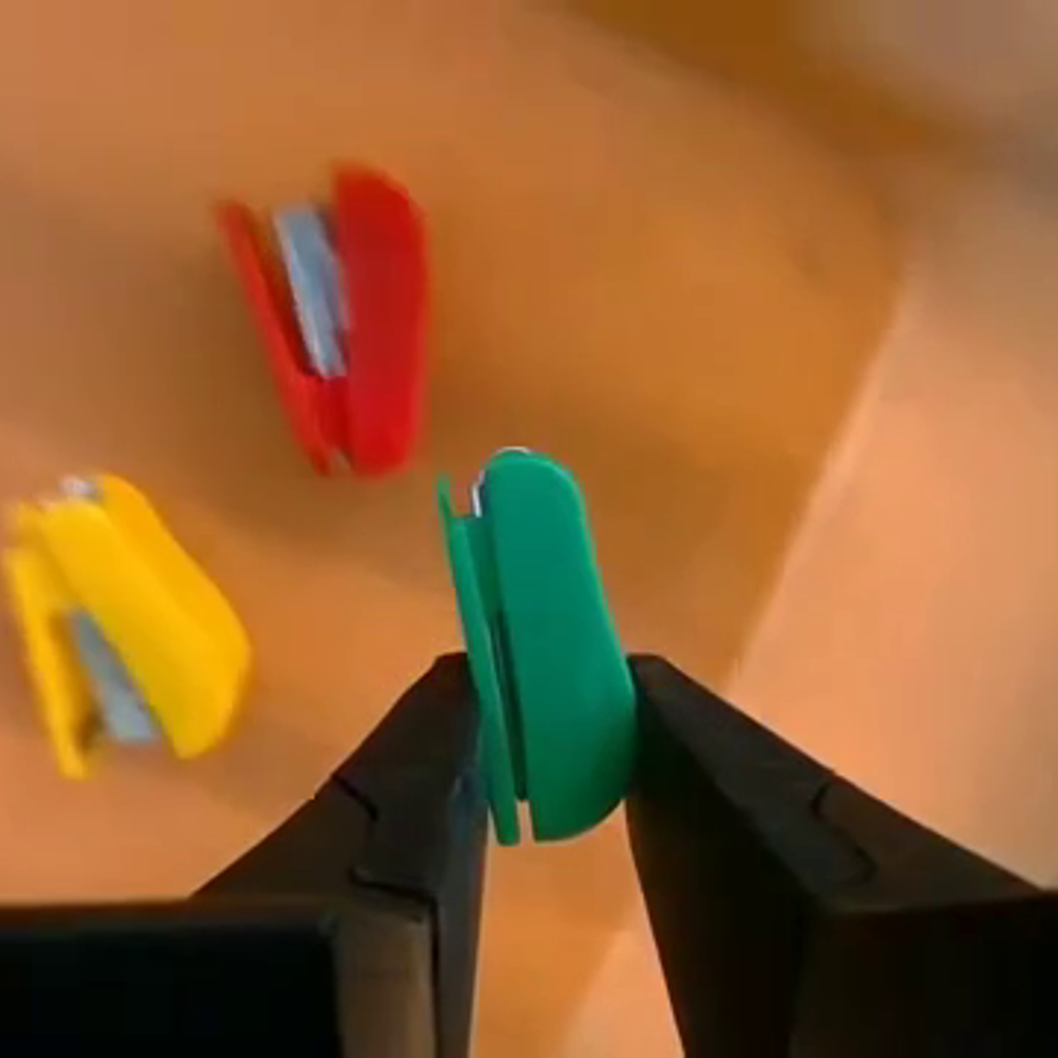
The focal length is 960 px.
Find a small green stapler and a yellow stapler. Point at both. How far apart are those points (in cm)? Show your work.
Small green stapler: at (539, 636), depth ≈ 9.5 cm
Yellow stapler: at (127, 621), depth ≈ 12.9 cm
Offset in the image plane ≈ 5.4 cm
Depth offset = 12.9 - 9.5 = 3.4 cm
Total distance = √(offset in the image plane² + depth offset²) = √(5.4² + 3.4²) = 6.4 cm
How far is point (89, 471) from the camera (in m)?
0.138
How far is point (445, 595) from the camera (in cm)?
15.1
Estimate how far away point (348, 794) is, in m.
0.072
